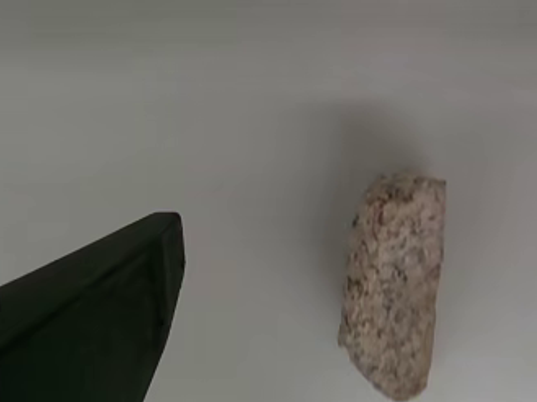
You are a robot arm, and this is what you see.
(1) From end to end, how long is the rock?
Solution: 6.0cm
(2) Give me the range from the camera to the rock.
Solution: 16.7cm
